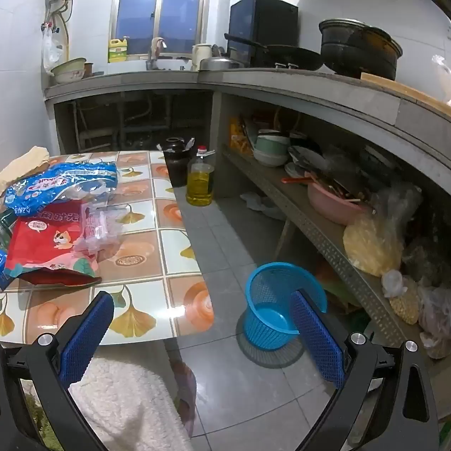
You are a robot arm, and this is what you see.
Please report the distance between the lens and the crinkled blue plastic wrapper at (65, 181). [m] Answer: From the viewpoint of this photo, the crinkled blue plastic wrapper at (65, 181) is 0.291 m away.
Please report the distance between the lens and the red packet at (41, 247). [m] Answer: Along the camera's viewing axis, the red packet at (41, 247) is 0.247 m out.
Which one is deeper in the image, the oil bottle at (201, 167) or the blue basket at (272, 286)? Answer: When the blue basket at (272, 286) and the oil bottle at (201, 167) are compared by camera distance, the farther is the oil bottle.
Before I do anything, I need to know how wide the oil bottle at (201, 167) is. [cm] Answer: Side to side, the width of the oil bottle at (201, 167) is about 14.7 cm.
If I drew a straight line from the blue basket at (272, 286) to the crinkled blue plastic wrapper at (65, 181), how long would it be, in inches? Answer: Straight-line distance, the blue basket at (272, 286) to the crinkled blue plastic wrapper at (65, 181): 25.9 in.
